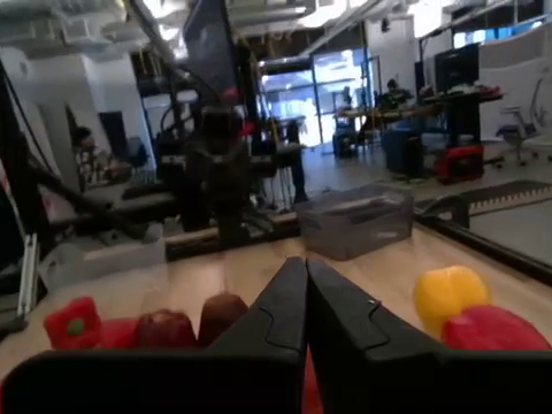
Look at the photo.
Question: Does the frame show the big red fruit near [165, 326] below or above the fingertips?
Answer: The big red fruit near [165, 326] appears below the fingertips in the frame.

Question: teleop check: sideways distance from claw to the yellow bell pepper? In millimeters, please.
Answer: 166 mm to the right.

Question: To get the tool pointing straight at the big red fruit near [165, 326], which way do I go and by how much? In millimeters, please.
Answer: Correction is 113 mm to the left and 174 mm down.

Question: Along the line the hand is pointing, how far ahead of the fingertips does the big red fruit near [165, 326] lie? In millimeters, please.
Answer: About 200 mm.

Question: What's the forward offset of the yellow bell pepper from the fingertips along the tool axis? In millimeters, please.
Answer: Roughly 223 mm ahead of the tips.

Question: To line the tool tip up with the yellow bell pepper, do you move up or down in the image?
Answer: Should be down.

